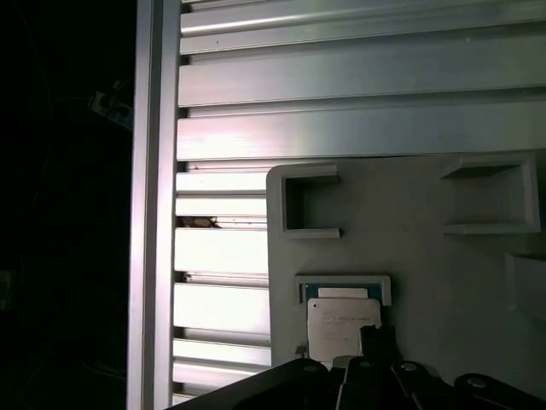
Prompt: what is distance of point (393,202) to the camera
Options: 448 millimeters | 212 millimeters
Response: 212 millimeters

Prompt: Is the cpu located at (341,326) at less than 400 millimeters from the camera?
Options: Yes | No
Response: Yes

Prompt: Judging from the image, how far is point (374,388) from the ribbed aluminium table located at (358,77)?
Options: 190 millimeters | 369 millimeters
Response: 190 millimeters

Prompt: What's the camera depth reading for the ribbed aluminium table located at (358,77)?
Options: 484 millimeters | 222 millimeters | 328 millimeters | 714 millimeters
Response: 222 millimeters

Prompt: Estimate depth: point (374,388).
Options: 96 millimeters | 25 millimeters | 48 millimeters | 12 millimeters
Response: 96 millimeters

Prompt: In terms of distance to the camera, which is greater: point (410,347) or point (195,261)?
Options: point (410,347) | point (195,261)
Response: point (195,261)

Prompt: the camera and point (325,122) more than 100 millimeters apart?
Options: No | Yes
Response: Yes

